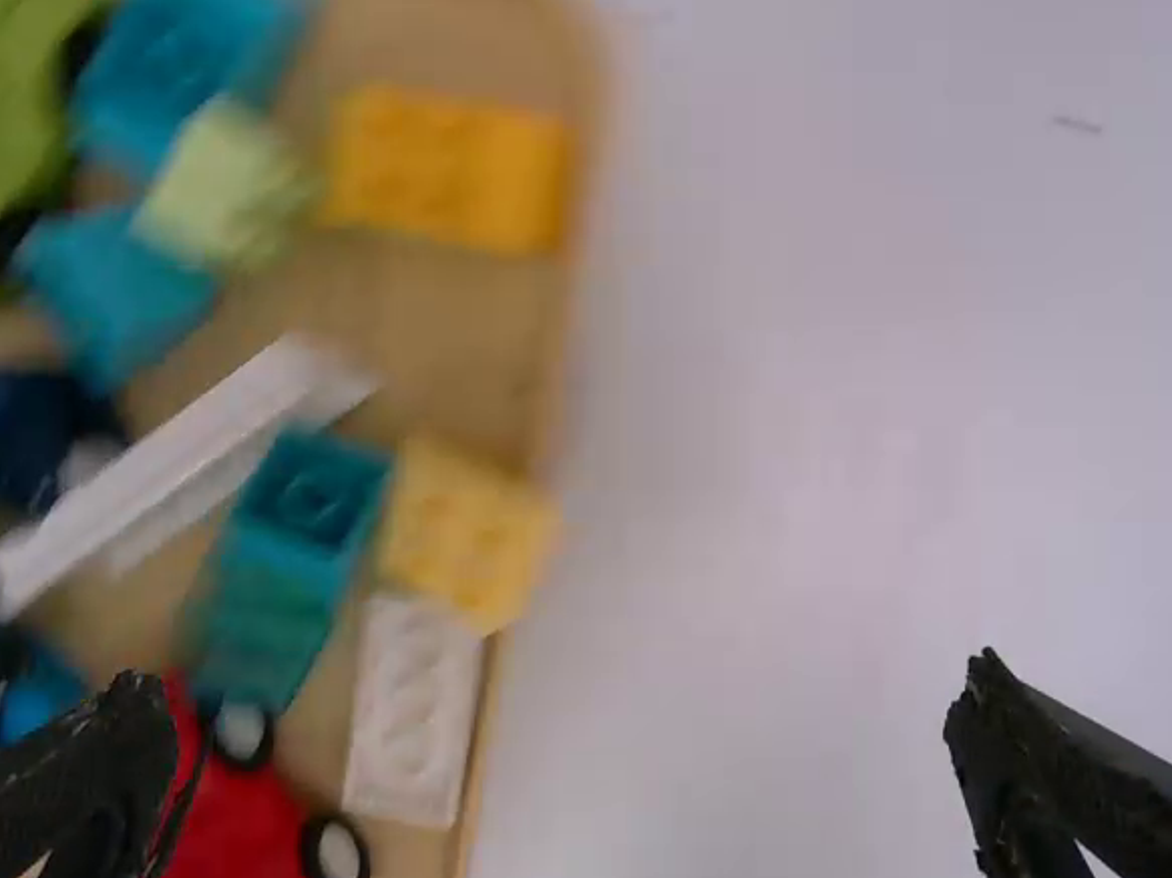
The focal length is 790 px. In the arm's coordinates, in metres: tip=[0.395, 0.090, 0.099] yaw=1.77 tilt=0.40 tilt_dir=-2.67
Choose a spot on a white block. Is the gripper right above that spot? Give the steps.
White block: pixel (415, 708)
Where the gripper would land: (602, 525)
Gap right in the picture ≈ -0.051 m
Gap up in the picture ≈ -0.050 m
Picture right, in the arm's axes = (cos(yaw), sin(yaw)) = (cos(1.77), sin(1.77)) = (-0.198, 0.980)
Picture up, in the arm's axes = (-sin(yaw), cos(yaw)) = (-0.980, -0.198)
Move = gap right × picture right + gap up × picture up = -0.051 × (-0.198, 0.980) + (-0.050) × (-0.980, -0.198) = (0.059, -0.040) m
New position = tip + move = (0.395, 0.090) + (0.059, -0.040) = (0.454, 0.050) m
Length of the move = √(0.059² + (-0.040)²) = 0.071 m
Lined up (within 0.02 m)? 0.071 ≥ 0.02, so no
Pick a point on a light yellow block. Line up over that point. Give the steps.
Light yellow block: pixel (467, 531)
Where the gripper would land: (602, 525)
Gap right in the picture ≈ -0.031 m
Gap up in the picture ≈ 0.004 m
Picture right, in the arm's axes = (cos(yaw), sin(yaw)) = (cos(1.77), sin(1.77)) = (-0.198, 0.980)
Picture up, in the arm's axes = (-sin(yaw), cos(yaw)) = (-0.980, -0.198)
Move = gap right × picture right + gap up × picture up = -0.031 × (-0.198, 0.980) + 0.004 × (-0.980, -0.198) = (0.002, -0.031) m
New position = tip + move = (0.395, 0.090) + (0.002, -0.031) = (0.397, 0.059) m
Length of the move = √(0.002² + (-0.031)²) = 0.031 m
Lined up to begin with (within 0.02 m)? 0.031 ≥ 0.02, so no
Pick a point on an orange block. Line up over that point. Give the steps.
Orange block: pixel (447, 169)
Where the gripper would land: (602, 525)
Gap right in the picture ≈ -0.036 m
Gap up in the picture ≈ 0.092 m
Picture right, in the arm's axes = (cos(yaw), sin(yaw)) = (cos(1.77), sin(1.77)) = (-0.198, 0.980)
Picture up, in the arm's axes = (-sin(yaw), cos(yaw)) = (-0.980, -0.198)
Move = gap right × picture right + gap up × picture up = -0.036 × (-0.198, 0.980) + 0.092 × (-0.980, -0.198) = (-0.083, -0.053) m
New position = tip + move = (0.395, 0.090) + (-0.083, -0.053) = (0.312, 0.037) m
Length of the move = √((-0.083)² + (-0.053)²) = 0.098 m
Lined up to begin with (within 0.02 m)? 0.098 ≥ 0.02, so no
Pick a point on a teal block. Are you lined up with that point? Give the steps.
Teal block: pixel (314, 489)
Where the gripper would land: (602, 525)
Gap right in the picture ≈ -0.073 m
Gap up in the picture ≈ 0.013 m
Picture right, in the arm's axes = (cos(yaw), sin(yaw)) = (cos(1.77), sin(1.77)) = (-0.198, 0.980)
Picture up, in the arm's axes = (-sin(yaw), cos(yaw)) = (-0.980, -0.198)
Move = gap right × picture right + gap up × picture up = -0.073 × (-0.198, 0.980) + 0.013 × (-0.980, -0.198) = (0.002, -0.074) m
New position = tip + move = (0.395, 0.090) + (0.002, -0.074) = (0.397, 0.016) m
Length of the move = √(0.002² + (-0.074)²) = 0.074 m
Lined up (within 0.02 m)? 0.074 ≥ 0.02, so no
